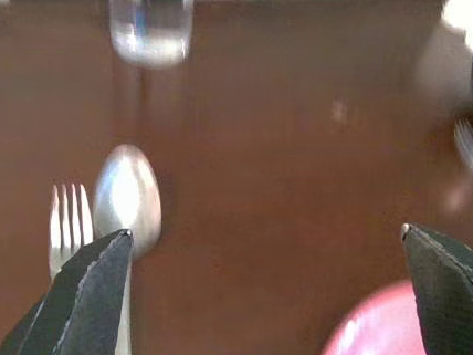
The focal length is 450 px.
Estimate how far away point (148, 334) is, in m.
0.235
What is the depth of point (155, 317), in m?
0.242
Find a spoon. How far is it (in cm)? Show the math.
Location: (127, 197)
Opposite edges: (94, 201), (159, 201)
Size in pixels = 159 − 94 = 65 px
Real size ≈ 3.9 cm
Depth = focal length × real size ÷ size in pixels = 450 × 3.9 ÷ 65 = 27.0 cm
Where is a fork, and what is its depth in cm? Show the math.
Location: (71, 216)
Opposite edges: (49, 230), (91, 231)
Size in pixels = √((91 − 49)² + (231 − 230)²) = 42 px
Real size ≈ 2.4 cm
Depth = focal length × real size ÷ size in pixels = 450 × 2.4 ÷ 42 = 25.7 cm
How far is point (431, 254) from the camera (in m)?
0.094
